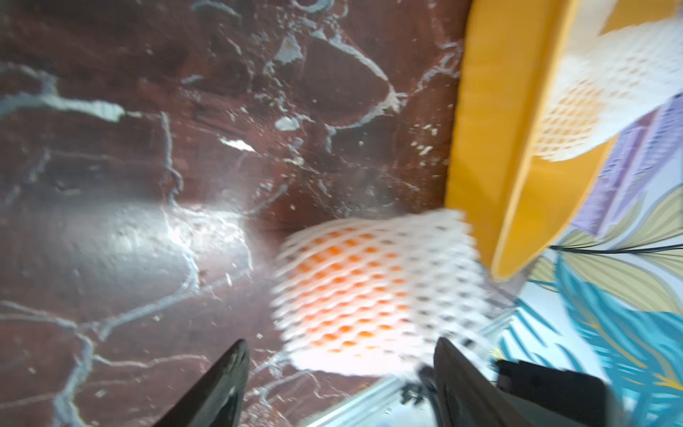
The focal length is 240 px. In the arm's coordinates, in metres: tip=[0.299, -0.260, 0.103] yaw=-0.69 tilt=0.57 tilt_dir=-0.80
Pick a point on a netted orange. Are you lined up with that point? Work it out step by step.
Netted orange: pixel (369, 292)
Where the gripper would land: (305, 292)
Gap right in the picture ≈ 0.024 m
Gap up in the picture ≈ 0.004 m
Picture right, in the arm's axes = (cos(yaw), sin(yaw)) = (cos(-0.69), sin(-0.69)) = (0.771, -0.637)
Picture up, in the arm's axes = (-sin(yaw), cos(yaw)) = (0.637, 0.771)
Move = gap right * picture right + gap up * picture up = 0.024 * (0.771, -0.637) + 0.004 * (0.637, 0.771) = (0.021, -0.012) m
Goal = tip + move = (0.299, -0.260) + (0.021, -0.012) = (0.320, -0.272) m
Length of the move = sqrt(0.021^2 + (-0.012)^2) = 0.024 m
Lined up (within 0.02 m)? 0.024 >= 0.02, so no
